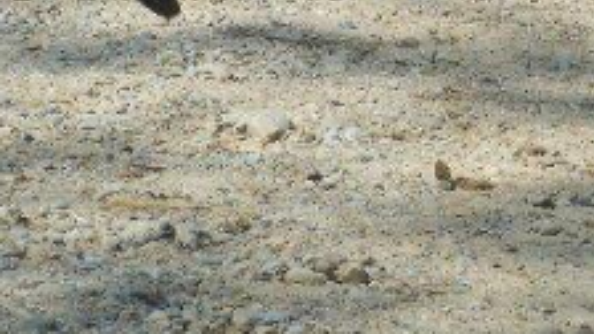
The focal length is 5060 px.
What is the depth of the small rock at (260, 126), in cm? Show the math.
Edge pixels: (220, 129), (293, 125)
Actual span: about 9.2 cm
Span in pixels = sqrt((293 - 220)^2 + (129 - 125)^2) = 73 px
Depth = focal length * actual span / span in pixels = 5060 * 9.2 / 73 = 637.7 cm
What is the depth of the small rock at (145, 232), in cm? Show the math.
Edge pixels: (116, 239), (175, 228)
Actual span: about 6.8 cm
Span in pixels = sqrt((175 - 116)^2 + (239 - 228)^2) = 60 px
Depth = focal length * actual span / span in pixels = 5060 * 6.8 / 60 = 573.5 cm
